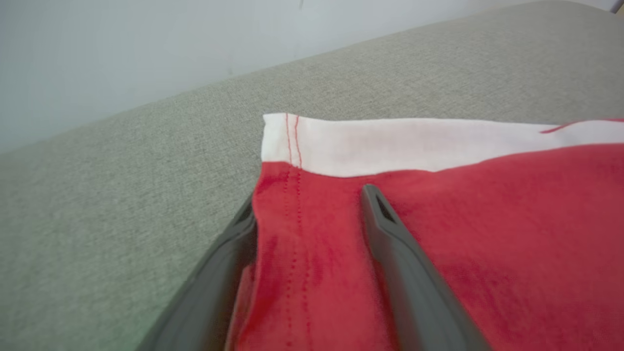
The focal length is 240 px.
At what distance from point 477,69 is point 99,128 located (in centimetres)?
24.6

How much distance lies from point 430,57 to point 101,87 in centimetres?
35.0

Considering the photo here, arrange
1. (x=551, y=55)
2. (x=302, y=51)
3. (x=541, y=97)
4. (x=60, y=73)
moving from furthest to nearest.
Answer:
(x=302, y=51) → (x=60, y=73) → (x=551, y=55) → (x=541, y=97)

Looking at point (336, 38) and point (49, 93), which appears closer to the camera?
point (49, 93)

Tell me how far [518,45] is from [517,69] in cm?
5.6

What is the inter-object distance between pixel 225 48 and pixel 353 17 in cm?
20.2

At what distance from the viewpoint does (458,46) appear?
0.617 feet

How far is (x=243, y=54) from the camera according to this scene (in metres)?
0.326

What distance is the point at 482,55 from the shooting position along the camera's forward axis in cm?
17.6

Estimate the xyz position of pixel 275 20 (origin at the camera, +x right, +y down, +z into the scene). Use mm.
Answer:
(-49, -226, 317)

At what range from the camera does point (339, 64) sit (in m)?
0.173

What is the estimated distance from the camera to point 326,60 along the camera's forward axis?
179 millimetres

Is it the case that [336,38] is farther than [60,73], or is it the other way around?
[336,38]

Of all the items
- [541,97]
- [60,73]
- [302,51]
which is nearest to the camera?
[541,97]

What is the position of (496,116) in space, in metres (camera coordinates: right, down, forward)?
(0.100, -0.038, 0.126)

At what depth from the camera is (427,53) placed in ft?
0.586

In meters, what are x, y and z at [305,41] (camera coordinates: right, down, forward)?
(-0.009, -0.221, 0.357)

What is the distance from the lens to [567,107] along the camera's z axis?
0.131 m

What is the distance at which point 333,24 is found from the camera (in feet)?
1.174

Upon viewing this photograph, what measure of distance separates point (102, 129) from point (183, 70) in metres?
0.208

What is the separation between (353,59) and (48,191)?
0.197m

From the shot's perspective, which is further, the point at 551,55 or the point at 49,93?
the point at 49,93

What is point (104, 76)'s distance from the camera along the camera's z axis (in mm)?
264
